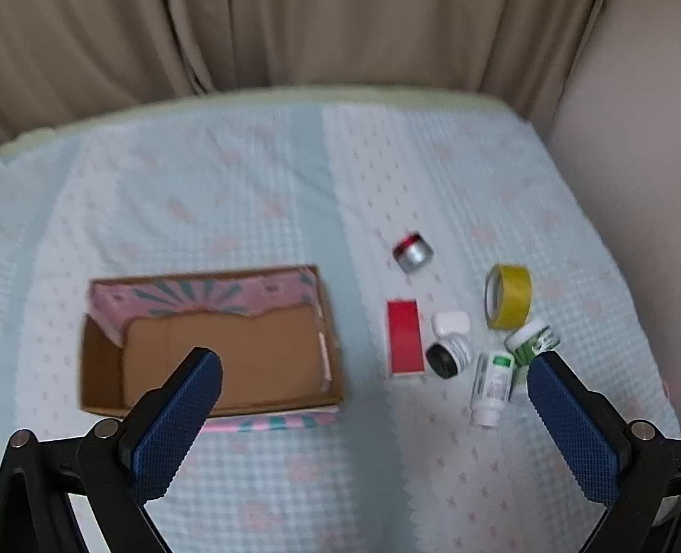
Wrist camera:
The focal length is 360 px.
Out of the point at <501, 172> and the point at <649, 398>, the one further from the camera is the point at <501, 172>.
Between the point at <108, 229> and the point at <162, 186>, the distance is 131 millimeters.
Measured from the camera, the point at <277, 89> is 784 millimeters away.
The z-distance from the camera to the point at <616, 318> is 529 millimeters.
The estimated distance from the point at <501, 172> to the point at <649, 398> is 549 millimeters.
Comparing the point at <446, 438> with the point at <162, 186>, the nearer to the camera is the point at <446, 438>.
Judging by eye, the point at <108, 229> is 556 millimeters from the camera.
